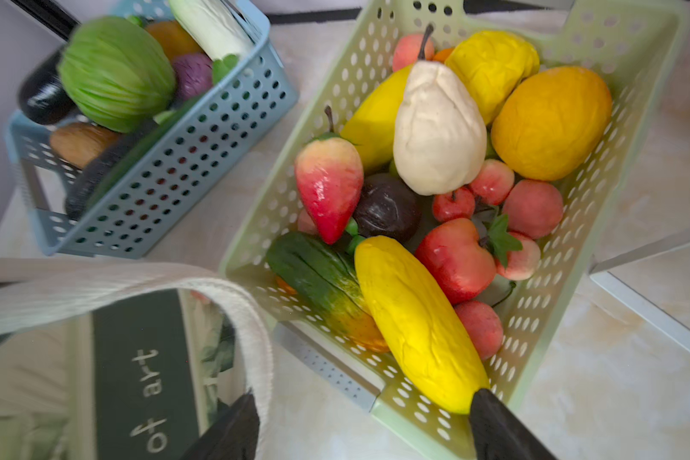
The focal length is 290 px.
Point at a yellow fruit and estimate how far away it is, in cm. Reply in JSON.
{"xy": [552, 119], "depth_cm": 18.7}
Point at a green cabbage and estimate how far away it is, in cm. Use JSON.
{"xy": [115, 70], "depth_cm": 26.5}
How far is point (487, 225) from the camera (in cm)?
23.2
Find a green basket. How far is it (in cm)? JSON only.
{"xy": [623, 38], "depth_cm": 19.6}
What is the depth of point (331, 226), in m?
0.21
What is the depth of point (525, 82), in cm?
20.5
